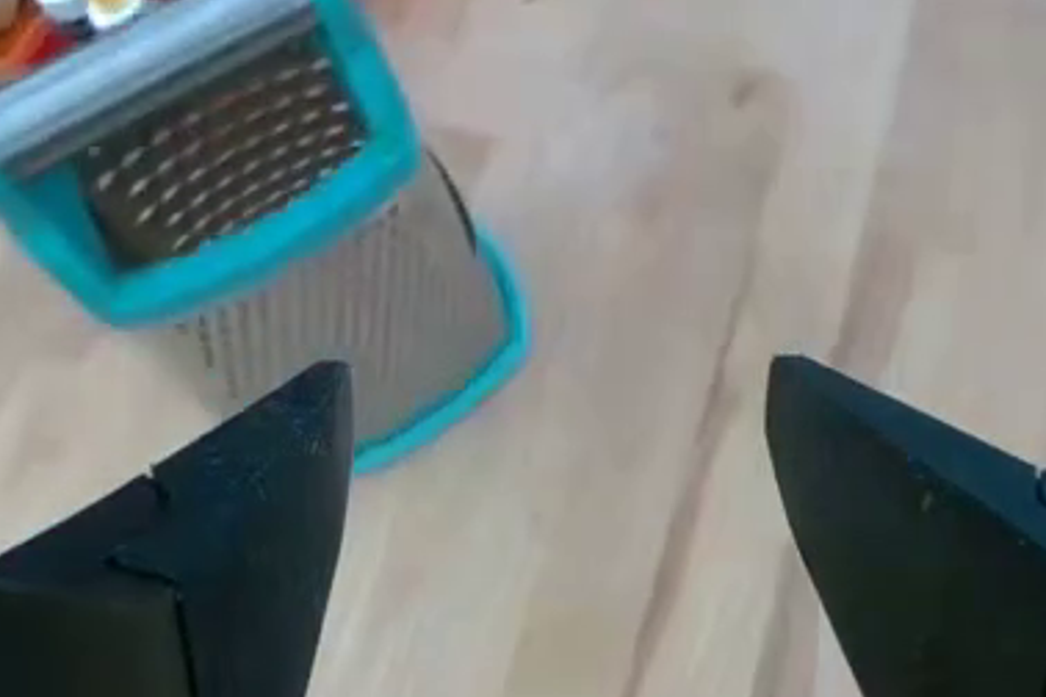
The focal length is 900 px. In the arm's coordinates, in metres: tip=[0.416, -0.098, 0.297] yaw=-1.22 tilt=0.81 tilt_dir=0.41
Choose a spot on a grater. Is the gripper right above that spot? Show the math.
Grater: at (231, 183)
Where the gripper would land: (543, 590)
Offset right in the image ≈ -0.090 m
Offset up in the image ≈ 0.098 m
Image right, in the arm's axes = (cos(yaw), sin(yaw)) = (cos(-1.22), sin(-1.22)) = (0.344, -0.939)
Image up, in the arm's axes = (-sin(yaw), cos(yaw)) = (0.939, 0.344)
Move = offset right · image right + offset up · image up = -0.090 · (0.344, -0.939) + 0.098 · (0.939, 0.344) = (0.061, 0.118) m
Target = tip + move = (0.416, -0.098) + (0.061, 0.118) = (0.477, 0.020) m
Length of the move = √(0.061² + 0.118²) = 0.133 m
Lined up (within 0.02 m)? 0.133 ≥ 0.02, so no
